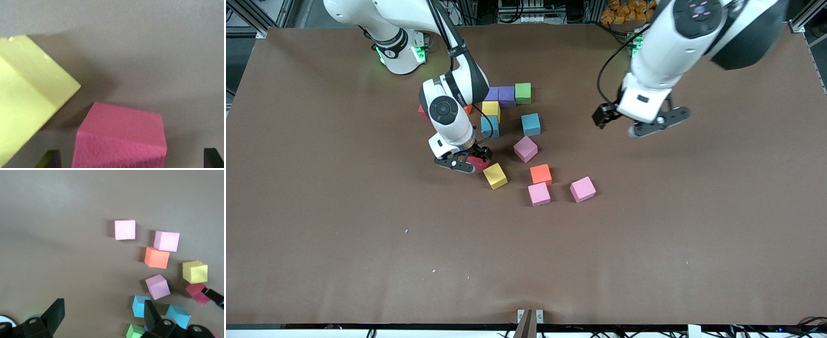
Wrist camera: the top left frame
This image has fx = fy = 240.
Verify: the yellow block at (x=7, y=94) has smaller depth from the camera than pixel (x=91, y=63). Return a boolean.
True
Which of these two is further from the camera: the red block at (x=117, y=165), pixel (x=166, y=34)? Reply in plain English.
It's pixel (x=166, y=34).
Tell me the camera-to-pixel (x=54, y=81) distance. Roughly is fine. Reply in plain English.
Looks like 186 mm.
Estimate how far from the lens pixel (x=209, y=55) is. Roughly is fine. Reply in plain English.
194 mm from the camera.
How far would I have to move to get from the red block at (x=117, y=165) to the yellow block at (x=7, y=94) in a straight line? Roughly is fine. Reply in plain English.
Looks like 83 mm.
